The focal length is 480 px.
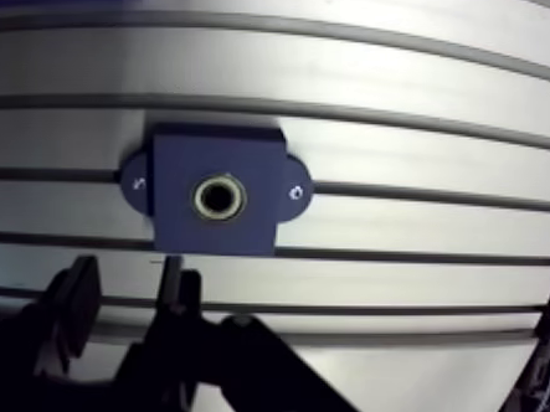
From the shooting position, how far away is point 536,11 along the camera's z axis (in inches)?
10.45

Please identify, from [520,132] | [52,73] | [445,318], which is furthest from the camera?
[445,318]

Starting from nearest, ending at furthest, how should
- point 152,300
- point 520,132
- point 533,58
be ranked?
point 533,58 → point 520,132 → point 152,300

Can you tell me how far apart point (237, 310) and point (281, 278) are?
42 millimetres

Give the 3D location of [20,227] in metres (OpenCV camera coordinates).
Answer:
(-0.176, 0.014, 0.298)

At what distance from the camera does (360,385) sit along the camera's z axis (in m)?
0.382

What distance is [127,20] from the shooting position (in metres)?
0.252

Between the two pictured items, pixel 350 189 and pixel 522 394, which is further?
pixel 522 394

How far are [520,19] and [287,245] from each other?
224 mm

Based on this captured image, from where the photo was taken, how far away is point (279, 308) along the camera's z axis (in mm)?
354

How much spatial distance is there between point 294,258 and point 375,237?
0.193 ft

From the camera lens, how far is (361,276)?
0.343 metres

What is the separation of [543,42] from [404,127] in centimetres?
12.1

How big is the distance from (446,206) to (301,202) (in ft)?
0.358

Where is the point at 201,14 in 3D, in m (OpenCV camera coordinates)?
(-0.040, -0.111, 0.257)

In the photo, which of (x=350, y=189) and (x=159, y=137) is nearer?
(x=159, y=137)

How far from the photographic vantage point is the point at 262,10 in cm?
25.3

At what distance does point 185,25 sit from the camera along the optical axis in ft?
0.844

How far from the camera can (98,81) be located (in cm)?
26.1

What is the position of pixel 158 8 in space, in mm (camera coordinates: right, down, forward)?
(-63, -113, 247)

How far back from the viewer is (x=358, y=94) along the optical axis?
28.2cm

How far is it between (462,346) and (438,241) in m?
0.110
